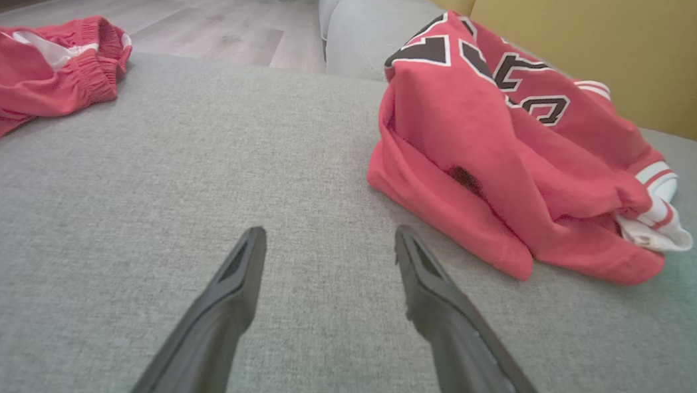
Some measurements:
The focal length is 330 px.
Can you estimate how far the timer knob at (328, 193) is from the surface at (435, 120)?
I can't spot any timer knob.

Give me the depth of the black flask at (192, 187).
This image doesn't seem to have a black flask in it.

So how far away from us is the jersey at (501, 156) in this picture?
Roughly 0.163 m.

